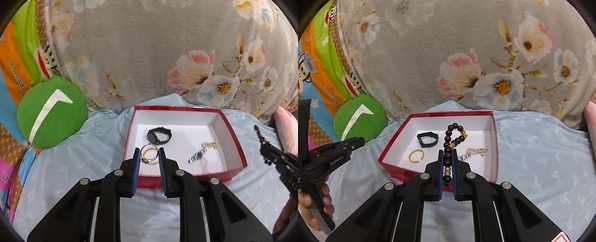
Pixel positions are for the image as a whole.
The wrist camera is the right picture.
Given the point at x=501, y=148 and the point at x=424, y=110, the farther one from the lens is the point at x=424, y=110.
The 3D distance between the point at x=501, y=148 and the red box at x=391, y=149 comes to 37 cm.
Relative to the red box at x=391, y=149, the point at x=430, y=117 is further back by 10 cm.
Seen from the camera, the point at x=393, y=197 lies at a depth of 5 cm.
In camera coordinates, the point at x=502, y=120 has a depth of 42 cm.
The camera sees the point at x=494, y=31 at a depth of 25 cm.
Along the camera's viewing axis, the point at x=377, y=121 is 58 cm out.
As the crow flies, the point at x=502, y=120 to the point at x=393, y=197 is 44 cm.
